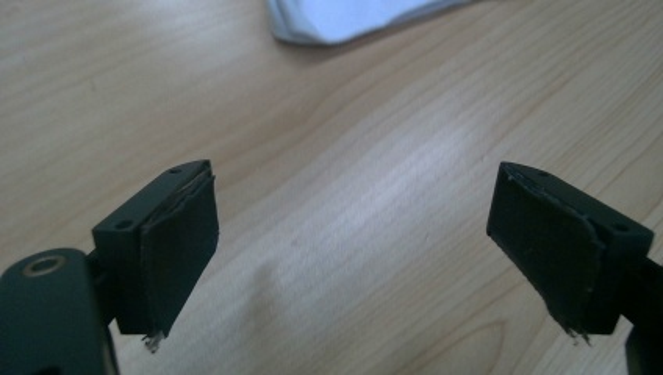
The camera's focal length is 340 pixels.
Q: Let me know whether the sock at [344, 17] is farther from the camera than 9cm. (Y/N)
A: Y.
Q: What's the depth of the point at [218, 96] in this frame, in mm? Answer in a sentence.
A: From where the picture was taken, the point at [218, 96] is about 178mm away.
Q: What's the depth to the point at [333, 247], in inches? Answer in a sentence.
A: In this image, the depth of the point at [333, 247] is roughly 5.6in.
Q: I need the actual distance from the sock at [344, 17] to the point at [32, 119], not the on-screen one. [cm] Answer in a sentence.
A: The estimated distance from the point at [32, 119] to the sock at [344, 17] is 17.2cm.
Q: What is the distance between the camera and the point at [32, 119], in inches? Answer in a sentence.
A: The distance between the lens and the point at [32, 119] is 6.7in.
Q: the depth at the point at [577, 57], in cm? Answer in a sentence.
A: The distance between the lens and the point at [577, 57] is 19.5cm.
